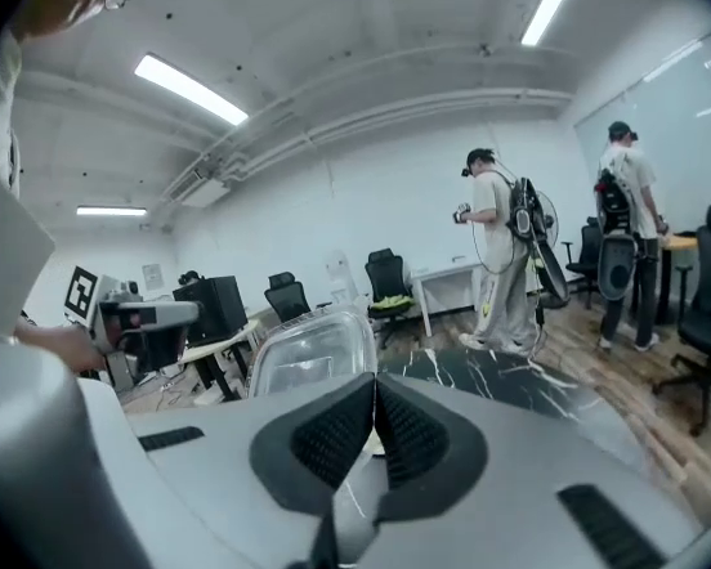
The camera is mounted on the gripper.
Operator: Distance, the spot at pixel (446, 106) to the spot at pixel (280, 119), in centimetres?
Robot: About 215.5 centimetres
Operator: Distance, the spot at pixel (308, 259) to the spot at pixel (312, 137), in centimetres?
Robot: About 167.4 centimetres
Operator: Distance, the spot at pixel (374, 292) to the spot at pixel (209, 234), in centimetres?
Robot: About 337.8 centimetres
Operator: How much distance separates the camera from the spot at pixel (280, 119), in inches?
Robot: About 82.1 inches
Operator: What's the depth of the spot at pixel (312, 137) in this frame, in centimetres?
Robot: About 210.2 centimetres
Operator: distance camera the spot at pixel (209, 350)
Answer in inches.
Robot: About 46.5 inches
